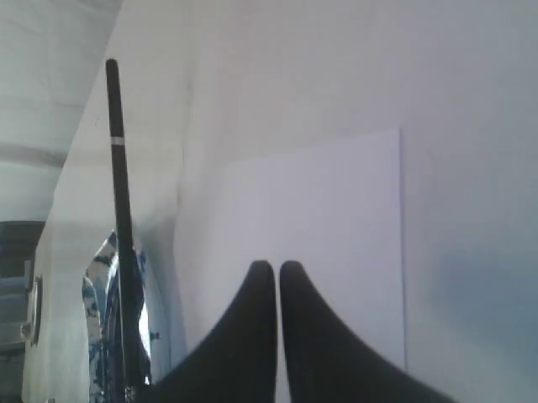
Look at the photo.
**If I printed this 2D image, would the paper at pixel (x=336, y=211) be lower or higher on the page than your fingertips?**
The paper at pixel (x=336, y=211) is higher in the 2D image.

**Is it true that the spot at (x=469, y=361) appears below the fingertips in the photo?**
Yes.

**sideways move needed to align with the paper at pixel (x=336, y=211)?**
My estimate is 25 mm right.

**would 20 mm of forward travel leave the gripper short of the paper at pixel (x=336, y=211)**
Yes

